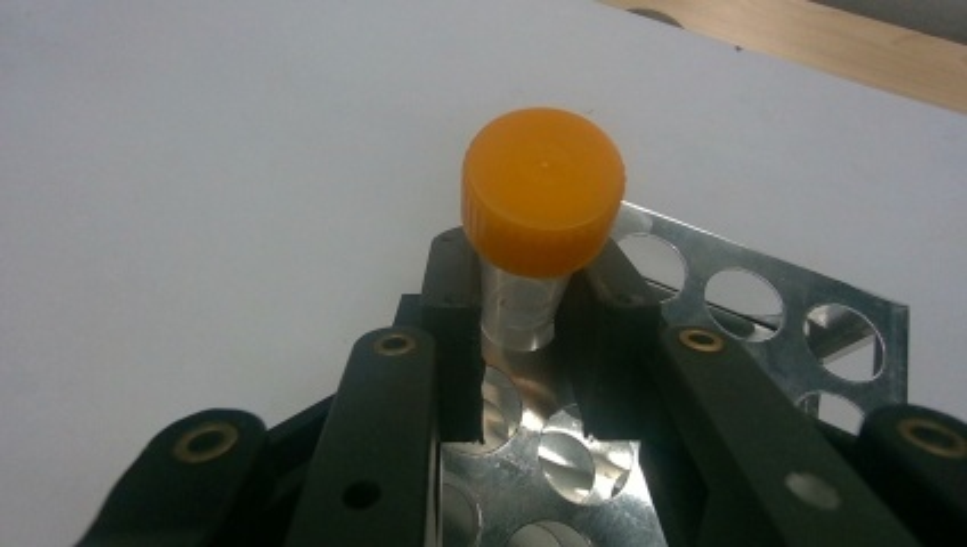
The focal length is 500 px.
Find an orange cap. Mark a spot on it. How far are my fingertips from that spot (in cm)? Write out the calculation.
Where the fingertips would meet: at (521, 311), depth ≈ 11.2 cm
Orange cap: at (541, 162), depth ≈ 7.5 cm
Ahead = object depth − fingertip depth = 7.5 − 11.2 = -3.7 cm
Right of the fingertips ≈ 0.0 cm
Down from the fingertips ≈ -2.5 cm
Straight-line distance = √(ahead² + right² + down²) = √((-3.7)² + 0.0² + (-2.5)²) = 4.5 cm
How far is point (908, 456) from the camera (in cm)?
5.6
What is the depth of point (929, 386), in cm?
18.6
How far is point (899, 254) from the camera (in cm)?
21.1
